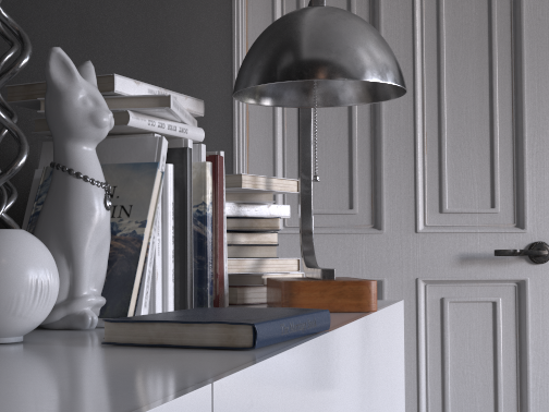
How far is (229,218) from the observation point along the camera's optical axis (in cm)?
205

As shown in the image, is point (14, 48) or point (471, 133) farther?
point (471, 133)

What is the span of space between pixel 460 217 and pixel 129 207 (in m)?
2.20

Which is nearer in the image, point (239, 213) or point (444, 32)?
point (239, 213)

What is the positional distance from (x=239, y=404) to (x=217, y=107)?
91.4 inches

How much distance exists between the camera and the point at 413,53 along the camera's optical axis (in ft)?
11.4

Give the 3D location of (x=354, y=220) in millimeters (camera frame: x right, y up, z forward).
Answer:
(280, -52, 3453)

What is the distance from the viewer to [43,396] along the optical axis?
695mm

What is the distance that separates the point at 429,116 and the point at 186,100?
74.5 inches

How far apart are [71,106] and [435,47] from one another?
237 cm

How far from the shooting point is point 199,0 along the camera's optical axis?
2946mm

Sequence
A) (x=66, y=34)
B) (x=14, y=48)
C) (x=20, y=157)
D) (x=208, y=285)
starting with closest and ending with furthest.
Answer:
(x=20, y=157), (x=14, y=48), (x=208, y=285), (x=66, y=34)

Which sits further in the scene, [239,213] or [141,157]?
[239,213]

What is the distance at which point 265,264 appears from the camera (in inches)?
79.8

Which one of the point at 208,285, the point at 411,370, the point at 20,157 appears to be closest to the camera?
the point at 20,157

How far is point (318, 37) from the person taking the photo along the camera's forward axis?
1.72 m

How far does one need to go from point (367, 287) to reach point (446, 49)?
1.94 metres

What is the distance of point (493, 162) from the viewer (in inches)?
137

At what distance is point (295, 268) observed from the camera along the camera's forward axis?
2.10 metres

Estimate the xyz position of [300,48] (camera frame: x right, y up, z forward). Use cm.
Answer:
(4, 28, 172)

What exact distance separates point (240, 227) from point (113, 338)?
979 mm

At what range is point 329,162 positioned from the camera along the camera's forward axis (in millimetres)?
3462

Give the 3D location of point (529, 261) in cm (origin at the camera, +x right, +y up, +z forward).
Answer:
(88, -19, 345)
